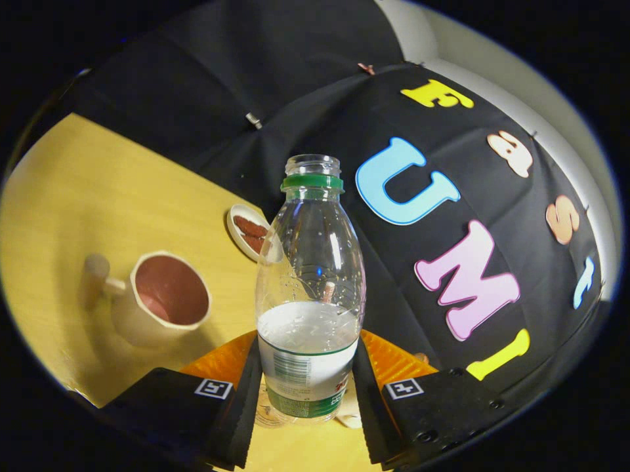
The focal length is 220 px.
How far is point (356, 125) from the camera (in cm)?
79.8
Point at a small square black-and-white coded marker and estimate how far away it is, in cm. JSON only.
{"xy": [213, 389], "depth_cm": 6.0}
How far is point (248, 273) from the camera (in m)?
0.48
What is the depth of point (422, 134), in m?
0.68
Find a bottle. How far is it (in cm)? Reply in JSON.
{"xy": [312, 279], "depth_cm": 9.5}
